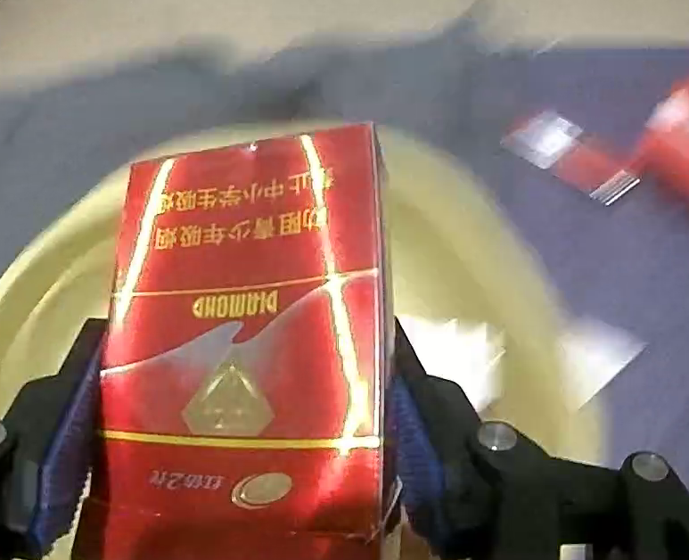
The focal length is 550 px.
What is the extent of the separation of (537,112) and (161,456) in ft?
1.17

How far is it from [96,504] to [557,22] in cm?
158.4

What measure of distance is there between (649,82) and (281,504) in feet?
1.43

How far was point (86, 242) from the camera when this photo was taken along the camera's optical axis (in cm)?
23.6

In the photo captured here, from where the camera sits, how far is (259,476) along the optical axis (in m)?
0.09

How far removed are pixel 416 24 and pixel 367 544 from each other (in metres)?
1.44

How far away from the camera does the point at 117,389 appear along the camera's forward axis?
0.330 ft

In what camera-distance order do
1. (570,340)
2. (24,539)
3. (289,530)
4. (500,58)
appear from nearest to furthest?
(24,539) → (289,530) → (570,340) → (500,58)

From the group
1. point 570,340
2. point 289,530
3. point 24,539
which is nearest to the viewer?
point 24,539

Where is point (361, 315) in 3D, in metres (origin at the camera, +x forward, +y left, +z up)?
(0.100, -0.003, -0.006)

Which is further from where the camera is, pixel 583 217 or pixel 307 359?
pixel 583 217

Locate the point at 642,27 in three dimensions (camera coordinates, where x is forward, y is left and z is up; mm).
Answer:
(1331, -915, 688)

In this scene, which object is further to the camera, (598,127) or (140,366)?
(598,127)

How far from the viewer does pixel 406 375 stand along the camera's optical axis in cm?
10.1

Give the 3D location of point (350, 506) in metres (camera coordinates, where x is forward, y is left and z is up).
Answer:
(0.089, -0.002, -0.039)

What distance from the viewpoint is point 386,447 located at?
0.09 meters

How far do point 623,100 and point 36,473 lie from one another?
431 millimetres

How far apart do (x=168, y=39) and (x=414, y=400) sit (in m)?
1.44

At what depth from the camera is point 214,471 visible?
9.4 cm

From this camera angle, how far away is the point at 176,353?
0.10 metres

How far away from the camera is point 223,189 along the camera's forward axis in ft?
0.37

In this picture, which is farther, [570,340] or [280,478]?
[570,340]

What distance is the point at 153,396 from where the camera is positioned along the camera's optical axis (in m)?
0.10
